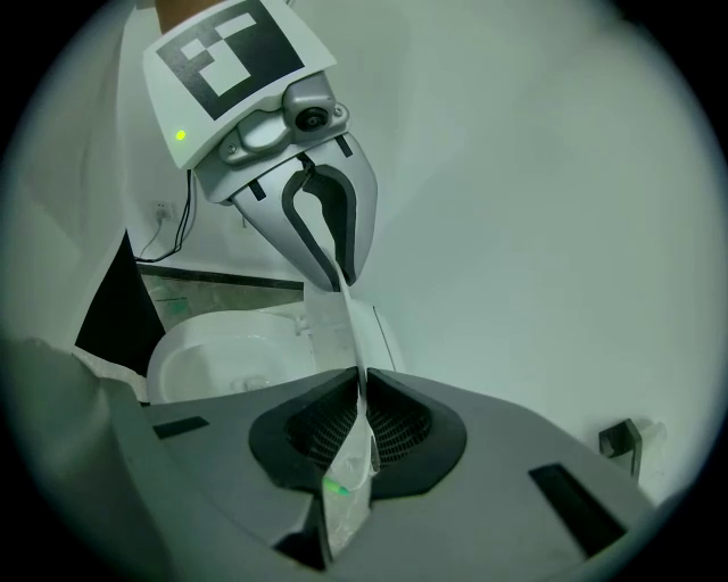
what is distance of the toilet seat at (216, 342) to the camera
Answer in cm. 34.3
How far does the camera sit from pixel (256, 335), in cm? 40.4
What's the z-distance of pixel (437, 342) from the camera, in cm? 57.7
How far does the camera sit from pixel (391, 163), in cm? 51.5
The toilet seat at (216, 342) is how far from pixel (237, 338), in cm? 5.4
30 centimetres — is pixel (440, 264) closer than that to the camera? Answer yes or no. no
